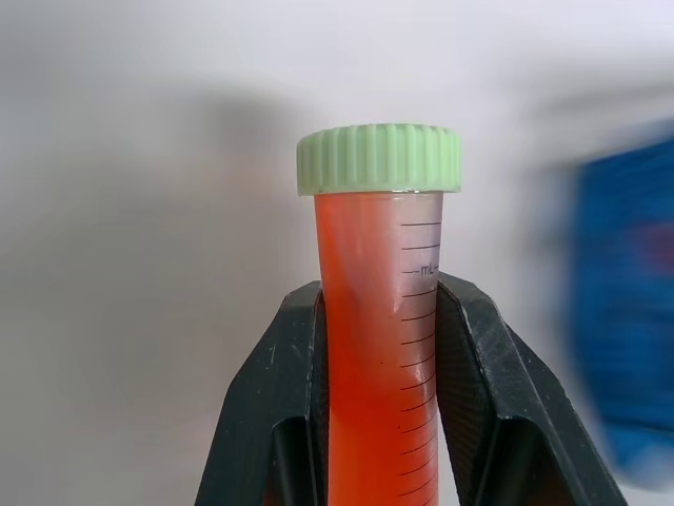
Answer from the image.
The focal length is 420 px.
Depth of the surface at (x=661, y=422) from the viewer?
0.14 m
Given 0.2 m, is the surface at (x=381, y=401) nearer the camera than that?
yes
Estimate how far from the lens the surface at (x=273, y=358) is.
0.07 m
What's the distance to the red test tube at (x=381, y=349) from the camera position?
0.08 m
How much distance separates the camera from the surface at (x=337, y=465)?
0.09 m
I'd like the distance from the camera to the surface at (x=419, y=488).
0.09 m
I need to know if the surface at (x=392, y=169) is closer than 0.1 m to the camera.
yes
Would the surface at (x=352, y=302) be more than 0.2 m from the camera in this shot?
no
